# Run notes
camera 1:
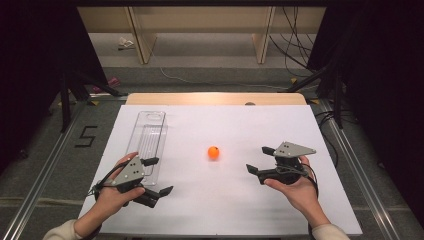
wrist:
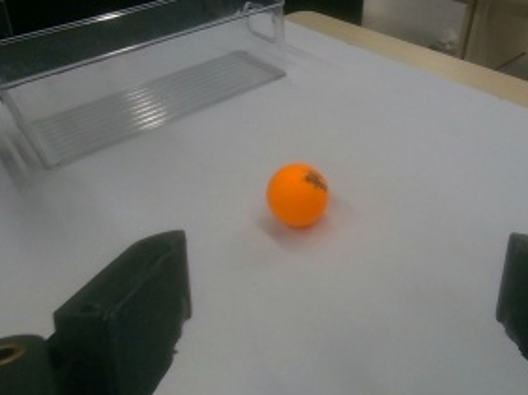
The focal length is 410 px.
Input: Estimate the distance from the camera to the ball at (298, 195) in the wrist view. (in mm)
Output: approx. 246 mm
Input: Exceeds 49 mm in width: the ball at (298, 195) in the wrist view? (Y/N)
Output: N
